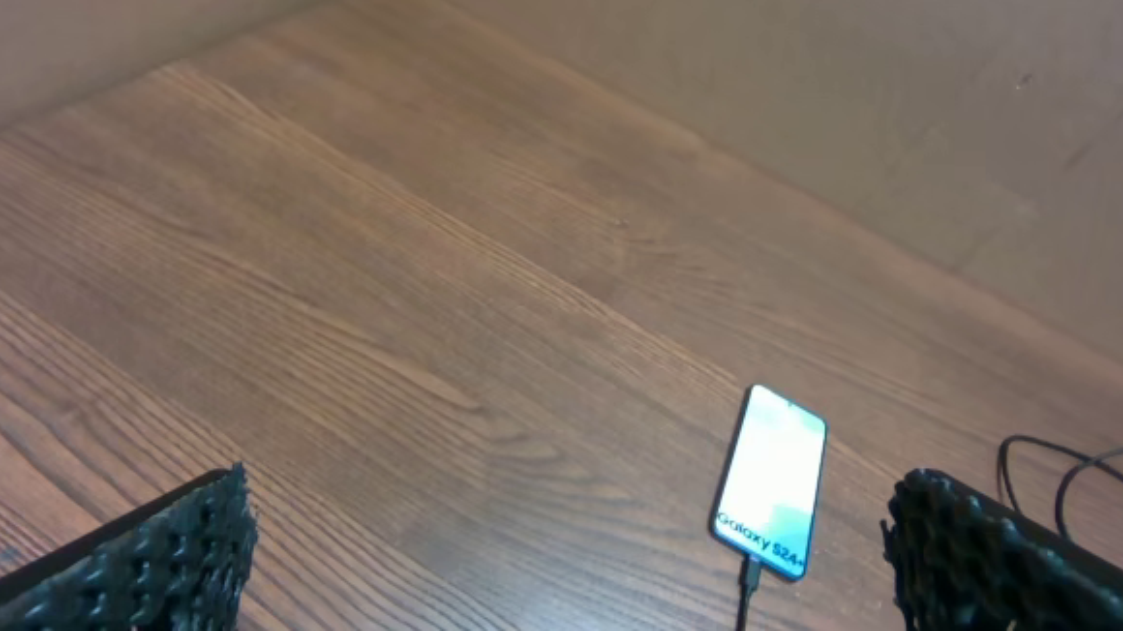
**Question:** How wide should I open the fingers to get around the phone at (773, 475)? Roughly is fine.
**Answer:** approx. 8cm

